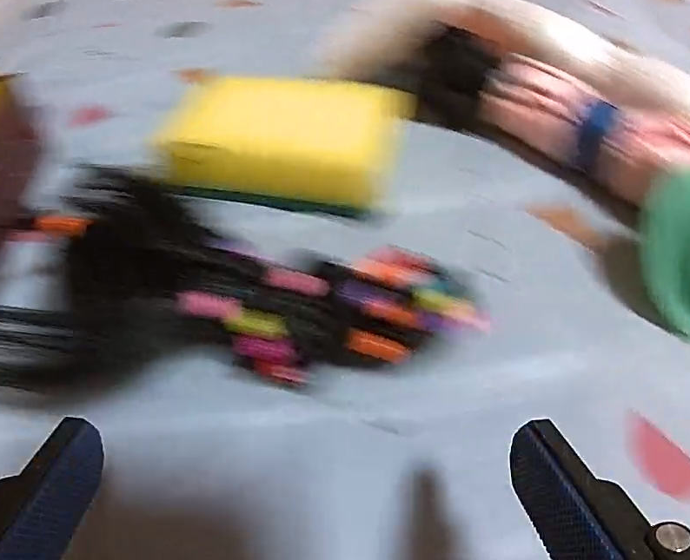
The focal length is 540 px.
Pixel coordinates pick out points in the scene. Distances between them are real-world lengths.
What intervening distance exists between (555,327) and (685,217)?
0.219ft

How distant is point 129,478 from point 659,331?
0.656ft

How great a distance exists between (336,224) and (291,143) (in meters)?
0.039

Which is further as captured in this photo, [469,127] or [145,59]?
[145,59]

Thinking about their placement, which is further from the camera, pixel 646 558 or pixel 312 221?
pixel 312 221

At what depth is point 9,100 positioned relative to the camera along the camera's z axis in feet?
0.738

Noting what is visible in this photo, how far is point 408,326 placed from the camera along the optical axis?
16.1 cm

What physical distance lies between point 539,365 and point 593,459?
4.0cm

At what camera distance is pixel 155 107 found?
0.968ft

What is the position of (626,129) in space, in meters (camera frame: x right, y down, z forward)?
(0.127, -0.066, 0.209)

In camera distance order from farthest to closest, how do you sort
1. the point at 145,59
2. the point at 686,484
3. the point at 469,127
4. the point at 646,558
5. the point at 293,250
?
1. the point at 145,59
2. the point at 469,127
3. the point at 293,250
4. the point at 686,484
5. the point at 646,558

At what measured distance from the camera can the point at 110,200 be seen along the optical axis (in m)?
0.180

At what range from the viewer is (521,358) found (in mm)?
181

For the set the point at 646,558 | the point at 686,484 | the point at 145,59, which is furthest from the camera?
the point at 145,59

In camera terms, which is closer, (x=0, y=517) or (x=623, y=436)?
(x=0, y=517)

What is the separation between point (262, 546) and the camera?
14.2cm

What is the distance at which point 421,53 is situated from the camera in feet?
0.854

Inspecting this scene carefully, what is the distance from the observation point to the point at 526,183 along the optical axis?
0.793 ft

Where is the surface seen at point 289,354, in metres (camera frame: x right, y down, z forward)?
(-0.017, 0.024, 0.167)

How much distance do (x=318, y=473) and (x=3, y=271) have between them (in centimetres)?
17.4

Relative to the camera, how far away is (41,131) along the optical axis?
26.3cm

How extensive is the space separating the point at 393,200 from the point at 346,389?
96mm

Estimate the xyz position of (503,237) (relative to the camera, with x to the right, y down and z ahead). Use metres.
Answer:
(0.067, -0.018, 0.220)
